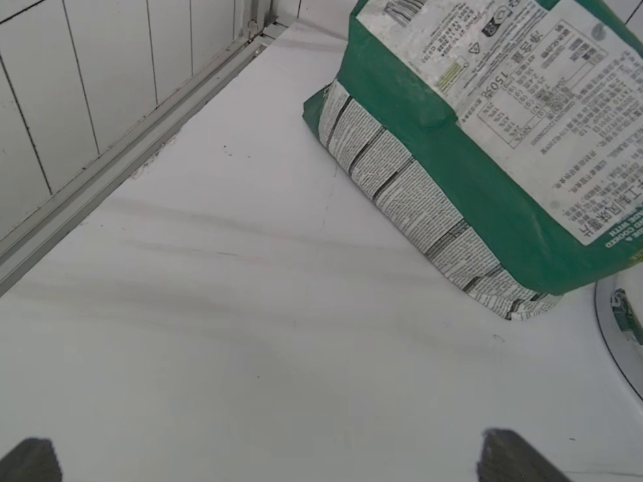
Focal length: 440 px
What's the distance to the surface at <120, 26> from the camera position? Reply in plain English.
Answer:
From the lens, the surface at <120, 26> is about 31.7 centimetres away.
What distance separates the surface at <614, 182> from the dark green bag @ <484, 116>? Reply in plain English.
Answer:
A string stretched from the surface at <614, 182> to the dark green bag @ <484, 116> would measure 6.7 centimetres.
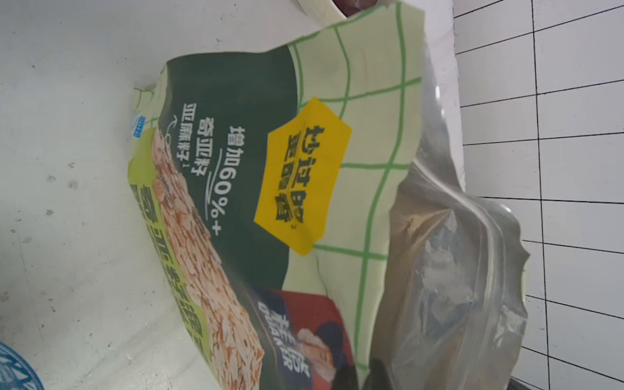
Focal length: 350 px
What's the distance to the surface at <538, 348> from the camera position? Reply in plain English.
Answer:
From the lens, the surface at <538, 348> is about 52.4 centimetres away.
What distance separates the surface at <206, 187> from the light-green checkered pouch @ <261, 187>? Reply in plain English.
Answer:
A string stretched from the surface at <206, 187> to the light-green checkered pouch @ <261, 187> would measure 3.1 centimetres.
